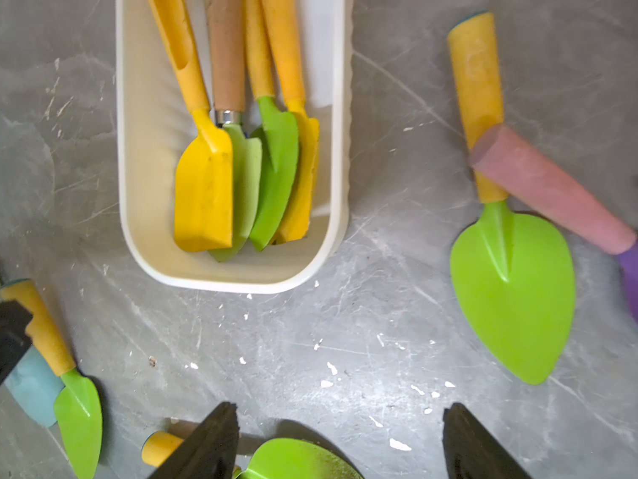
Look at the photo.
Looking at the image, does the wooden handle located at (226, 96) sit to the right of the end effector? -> No
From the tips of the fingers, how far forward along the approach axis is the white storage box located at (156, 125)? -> 17.5 cm in the pointing direction.
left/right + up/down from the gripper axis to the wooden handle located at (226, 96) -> The sideways and vertical offset from the gripper's axis to the wooden handle located at (226, 96) is 7.9 cm to the left and 9.2 cm up.
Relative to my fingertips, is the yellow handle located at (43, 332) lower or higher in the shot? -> In the shot, the yellow handle located at (43, 332) appears higher than the fingertips.
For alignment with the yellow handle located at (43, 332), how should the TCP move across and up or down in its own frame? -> The in-plane displacement from the gripper axis to the yellow handle located at (43, 332) amounts to 30.0 cm to the left and 11.1 cm down.
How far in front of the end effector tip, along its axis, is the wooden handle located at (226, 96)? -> Looks like 17.3 cm.
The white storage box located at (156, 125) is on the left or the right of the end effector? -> Left.
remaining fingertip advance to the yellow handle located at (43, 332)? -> The yellow handle located at (43, 332) is 16.6 cm ahead.
